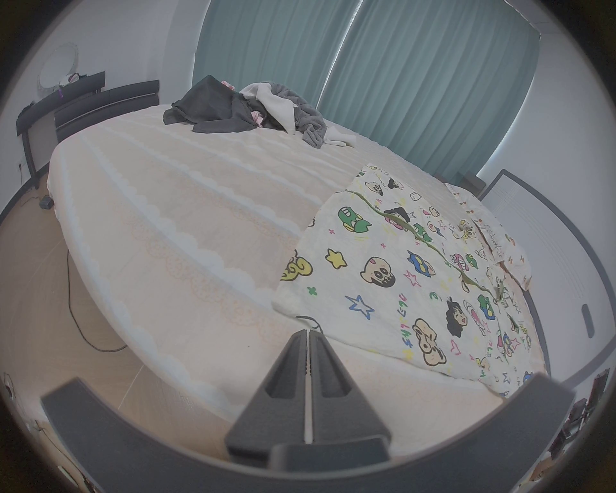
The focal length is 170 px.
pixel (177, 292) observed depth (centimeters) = 9.6
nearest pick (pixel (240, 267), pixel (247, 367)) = pixel (247, 367)
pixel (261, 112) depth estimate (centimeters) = 40.6
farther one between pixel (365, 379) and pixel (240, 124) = pixel (240, 124)
